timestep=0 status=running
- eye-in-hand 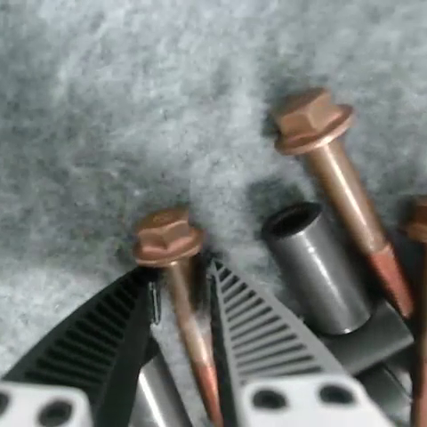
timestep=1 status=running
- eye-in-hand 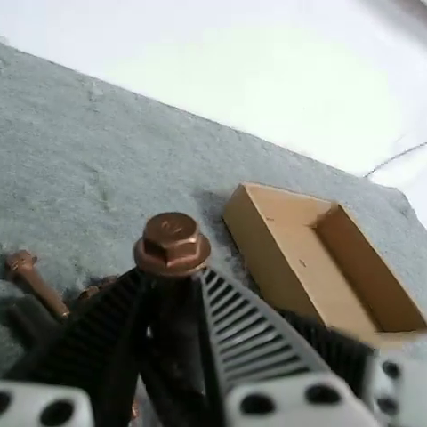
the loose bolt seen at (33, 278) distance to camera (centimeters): 23.6
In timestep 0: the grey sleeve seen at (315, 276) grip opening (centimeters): 1.9
